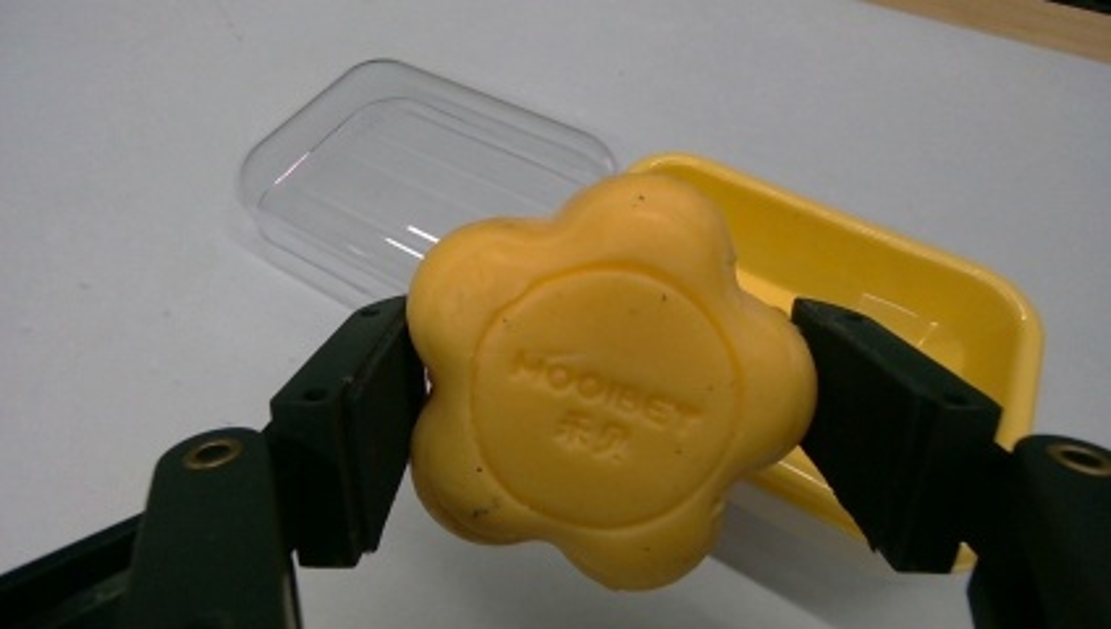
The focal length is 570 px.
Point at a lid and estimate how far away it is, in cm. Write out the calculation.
Position in the image: (407, 158)
Endpoints: (261, 242), (515, 106)
Apparent size = √((515 - 261)² + (242 - 106)²) = 288 px
Real size ≈ 12.2 cm
Distance = focal length × real size / apparent size = 570 × 12.2 / 288 = 24.1 cm
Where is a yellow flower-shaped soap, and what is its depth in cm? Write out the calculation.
Position in the image: (622, 376)
Endpoints: (608, 179), (615, 588)
Apparent size = √((615 - 608)² + (588 - 179)²) = 409 px
Real size ≈ 5.6 cm
Distance = focal length × real size / apparent size = 570 × 5.6 / 409 = 7.8 cm
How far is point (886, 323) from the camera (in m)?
0.183
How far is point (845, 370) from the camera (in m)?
0.081
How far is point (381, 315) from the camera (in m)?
0.086
